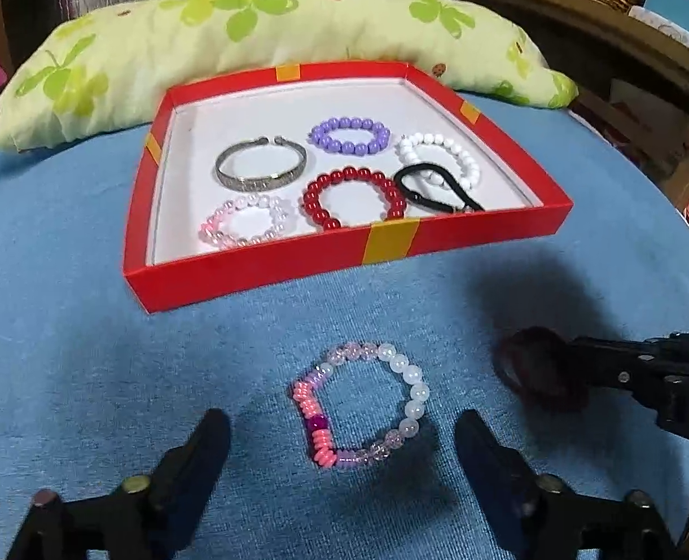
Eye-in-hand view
Of point (542,156) and point (47,343), which one is farther from the camera? point (542,156)
Is the gap between the camera and the blue cloth at (58,331) smaller than 3 inches? (Y/N) N
Where along the depth axis is point (363,276), counting from the camera, in inches? Just the number. 7
Can you measure point (499,163) to the blue cloth at (58,331), in inches? Just the number. 13
Camera-to-point (488,198) range, in inches? Just the number. 9
distance from camera to point (507,266), in inches? Just the number. 7
Figure out the depth difference between point (499,163) and the closer point (413,302)
Answer in inches. Just the number. 3
In the actual world, point (363,276) is how far from point (413,302), in inches? Just the number. 1
